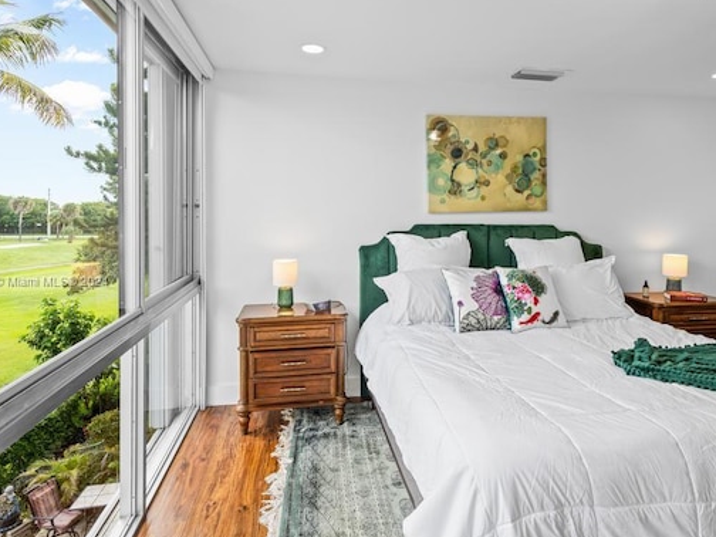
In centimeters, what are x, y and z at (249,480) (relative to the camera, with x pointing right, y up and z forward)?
(-56, -109, 259)

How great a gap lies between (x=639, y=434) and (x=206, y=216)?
3.03m

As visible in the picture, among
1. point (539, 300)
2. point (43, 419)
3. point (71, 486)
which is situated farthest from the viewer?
point (539, 300)

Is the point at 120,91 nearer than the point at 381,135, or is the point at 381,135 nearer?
the point at 120,91

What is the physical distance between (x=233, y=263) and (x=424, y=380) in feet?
6.79

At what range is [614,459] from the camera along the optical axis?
138 cm

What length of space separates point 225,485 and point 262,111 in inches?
98.2

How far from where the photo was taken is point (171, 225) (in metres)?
3.15

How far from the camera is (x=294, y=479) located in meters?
2.58

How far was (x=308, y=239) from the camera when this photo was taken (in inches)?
148

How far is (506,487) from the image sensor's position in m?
1.32

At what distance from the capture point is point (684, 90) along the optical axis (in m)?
3.93

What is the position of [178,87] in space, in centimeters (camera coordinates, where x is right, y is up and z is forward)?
(-115, 116, 332)

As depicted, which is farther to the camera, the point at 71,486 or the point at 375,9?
the point at 375,9

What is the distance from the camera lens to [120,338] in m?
1.98

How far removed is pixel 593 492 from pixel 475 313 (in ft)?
5.41

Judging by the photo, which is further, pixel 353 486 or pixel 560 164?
pixel 560 164

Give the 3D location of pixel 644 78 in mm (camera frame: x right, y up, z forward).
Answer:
(2084, 1378, 3636)

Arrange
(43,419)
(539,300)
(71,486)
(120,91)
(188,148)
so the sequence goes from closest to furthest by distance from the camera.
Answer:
(43,419)
(71,486)
(120,91)
(539,300)
(188,148)

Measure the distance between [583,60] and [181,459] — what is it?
3.48m

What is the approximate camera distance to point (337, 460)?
2772 millimetres

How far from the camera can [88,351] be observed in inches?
68.0

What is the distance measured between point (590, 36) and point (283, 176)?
216cm
